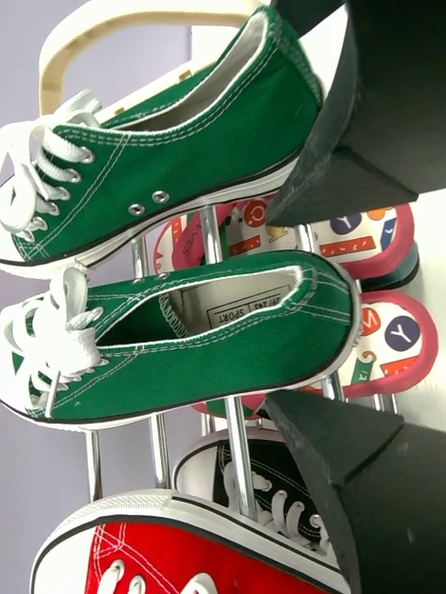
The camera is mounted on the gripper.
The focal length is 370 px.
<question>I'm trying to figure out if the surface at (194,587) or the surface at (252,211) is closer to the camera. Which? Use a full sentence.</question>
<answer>In the depth comparison of the surface at (194,587) and the surface at (252,211), the closer one is the surface at (194,587).</answer>
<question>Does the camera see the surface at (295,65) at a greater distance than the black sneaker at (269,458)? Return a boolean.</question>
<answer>False</answer>
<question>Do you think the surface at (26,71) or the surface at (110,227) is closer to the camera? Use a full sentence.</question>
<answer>Between the surface at (110,227) and the surface at (26,71), the nearer to the camera turns out to be the surface at (110,227).</answer>
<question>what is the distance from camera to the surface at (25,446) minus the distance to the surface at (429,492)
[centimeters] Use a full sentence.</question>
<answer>From the camera, the surface at (25,446) is more distant than the surface at (429,492) by 27.1 cm.</answer>
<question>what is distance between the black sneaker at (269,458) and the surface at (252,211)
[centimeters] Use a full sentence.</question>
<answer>The black sneaker at (269,458) and the surface at (252,211) sit about 22.8 cm from each other.</answer>
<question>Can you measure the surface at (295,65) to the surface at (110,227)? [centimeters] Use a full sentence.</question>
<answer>The estimated distance from the surface at (110,227) to the surface at (295,65) is 13.3 cm.</answer>
